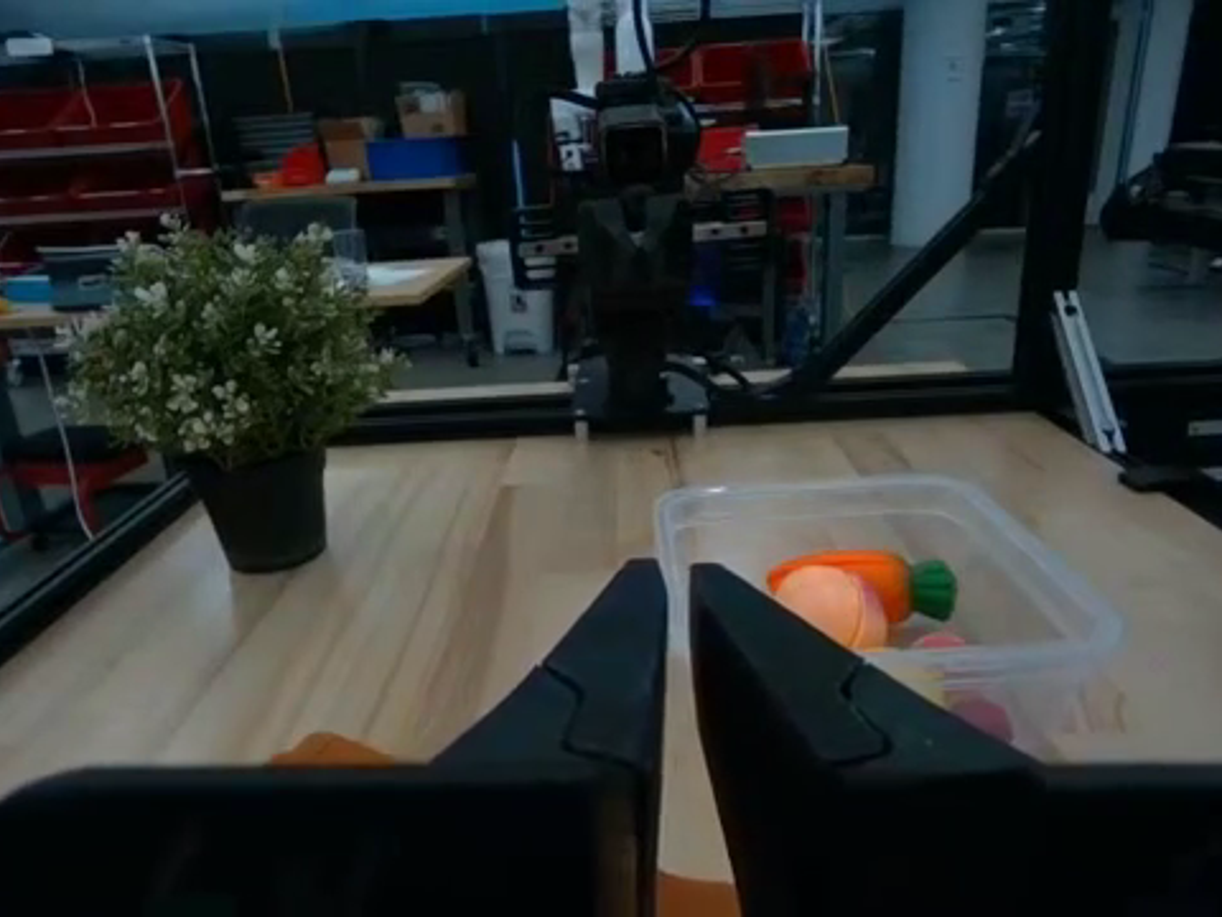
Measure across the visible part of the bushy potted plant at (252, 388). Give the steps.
Real size ≈ 15.5 cm
Edges: (90, 324), (345, 425)
Size in the image = √((345 − 90)² + (425 − 324)²) = 274 px
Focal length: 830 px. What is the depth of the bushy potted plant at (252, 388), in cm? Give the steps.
Distance from the camera = focal length × real size ÷ size in the image = 830 × 15.5 ÷ 274 = 47.0 cm
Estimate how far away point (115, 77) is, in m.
4.54
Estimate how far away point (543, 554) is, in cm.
54.2
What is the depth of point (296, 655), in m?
0.44
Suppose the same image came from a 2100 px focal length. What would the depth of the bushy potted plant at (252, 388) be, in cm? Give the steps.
Distance from the camera = focal length × real size ÷ size in the image = 2100 × 15.5 ÷ 274 = 118.8 cm
